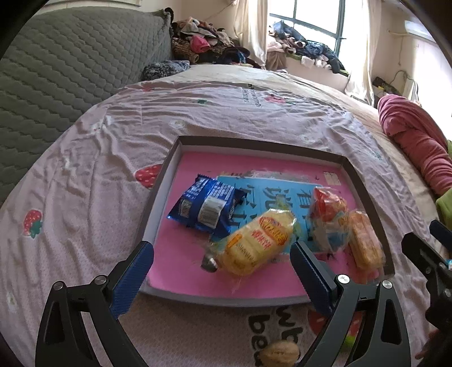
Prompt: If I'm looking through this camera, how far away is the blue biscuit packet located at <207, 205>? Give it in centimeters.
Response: 18.2 centimeters

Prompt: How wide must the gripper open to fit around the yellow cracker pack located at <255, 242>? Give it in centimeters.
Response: 4.2 centimeters

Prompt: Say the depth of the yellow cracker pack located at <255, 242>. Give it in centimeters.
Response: 15.5 centimeters

